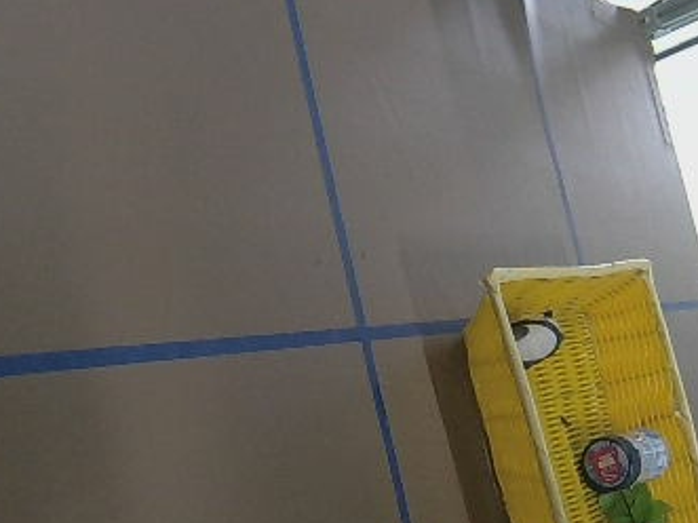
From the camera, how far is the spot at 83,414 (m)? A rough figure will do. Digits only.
0.48
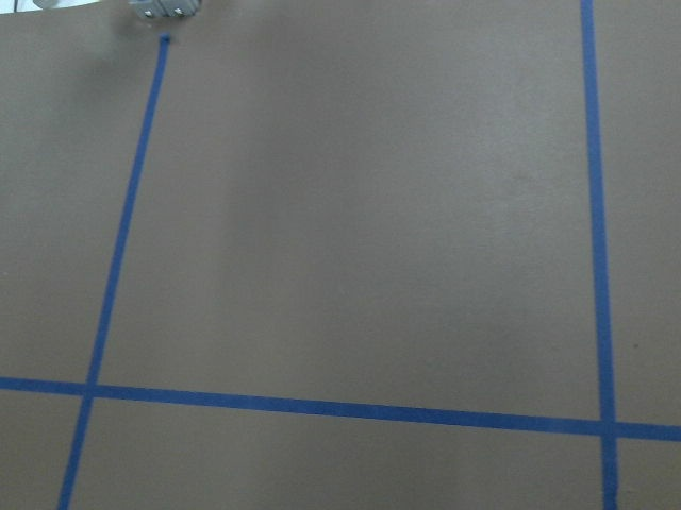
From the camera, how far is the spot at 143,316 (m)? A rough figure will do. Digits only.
0.41
